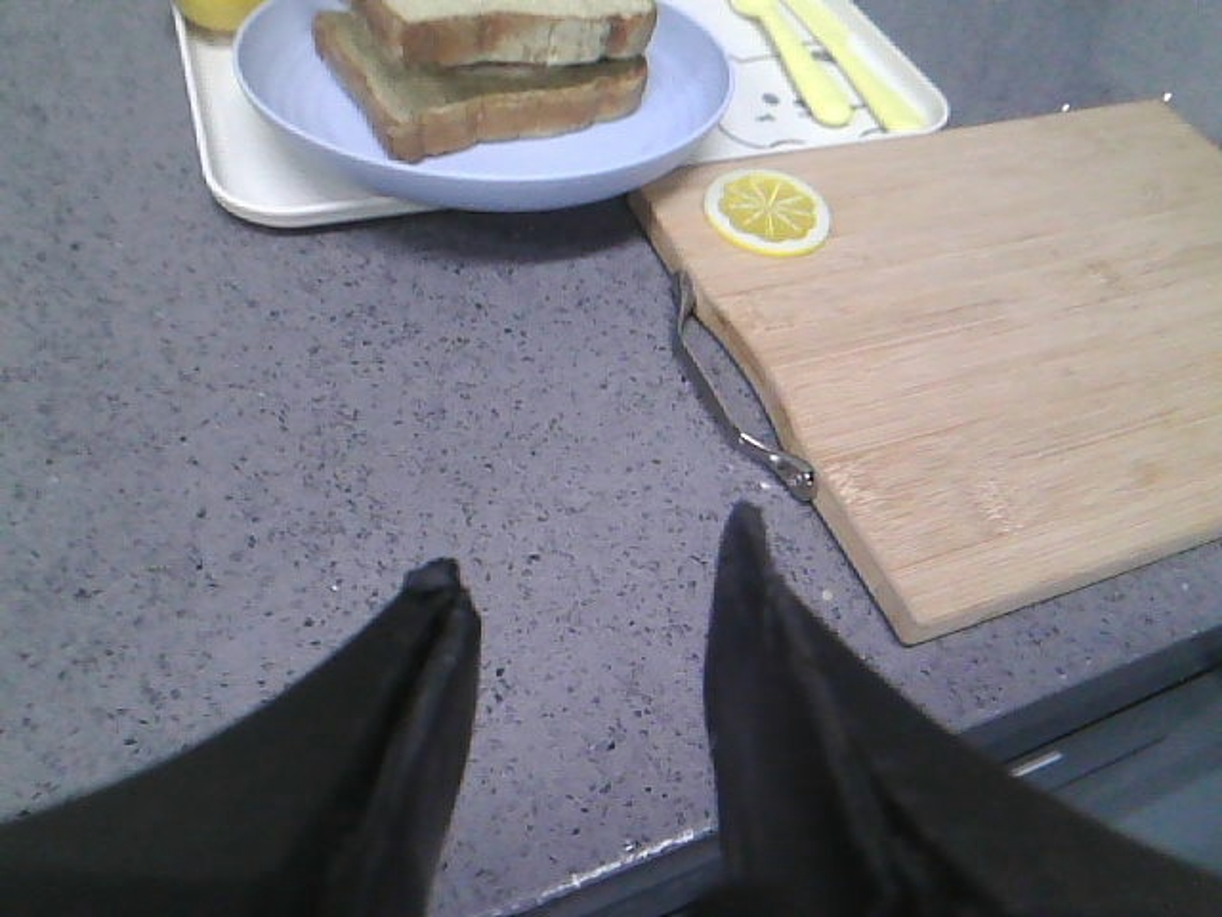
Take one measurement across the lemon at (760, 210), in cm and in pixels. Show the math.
True size ~ 5.6 cm
Opposite edges: (705, 201), (830, 222)
Size in the image = sqrt((830 - 705)**2 + (222 - 201)**2) = 127 px
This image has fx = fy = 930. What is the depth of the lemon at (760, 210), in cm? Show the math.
Depth = focal length * true size / size in the image = 930 * 5.6 / 127 = 41.0 cm
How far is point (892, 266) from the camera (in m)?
0.41
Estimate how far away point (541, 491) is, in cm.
32.9
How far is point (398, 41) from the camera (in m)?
0.36
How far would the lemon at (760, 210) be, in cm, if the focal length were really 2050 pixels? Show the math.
Depth = focal length * true size / size in the image = 2050 * 5.6 / 127 = 90.4 cm
